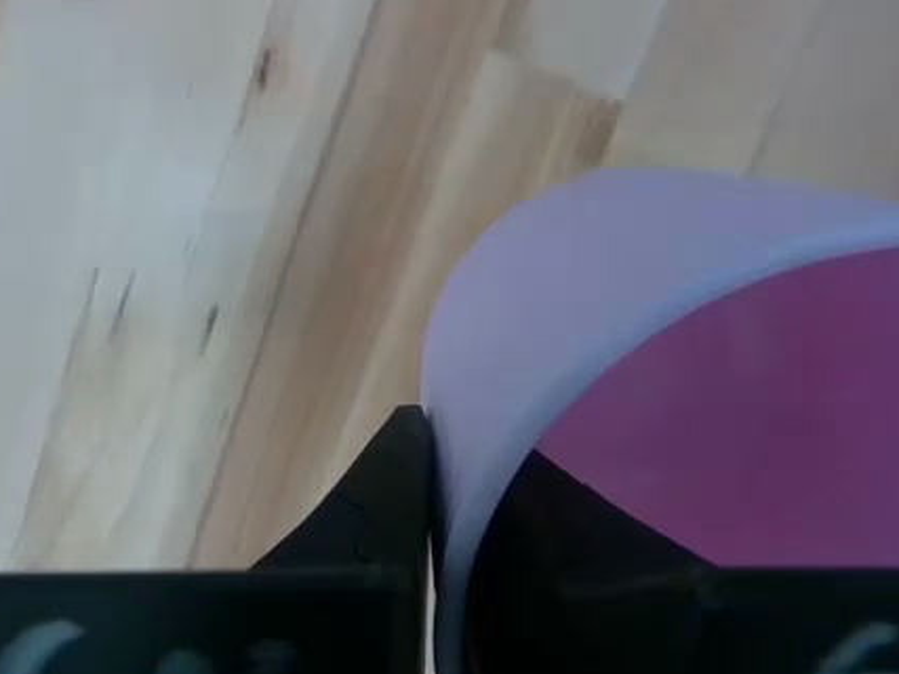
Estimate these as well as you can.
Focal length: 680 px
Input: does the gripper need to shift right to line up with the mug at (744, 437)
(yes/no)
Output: Yes.
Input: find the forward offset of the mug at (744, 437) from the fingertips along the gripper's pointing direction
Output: It's 2.2 cm.
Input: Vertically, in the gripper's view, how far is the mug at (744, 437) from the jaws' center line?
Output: Estimate: 1.3 cm down.
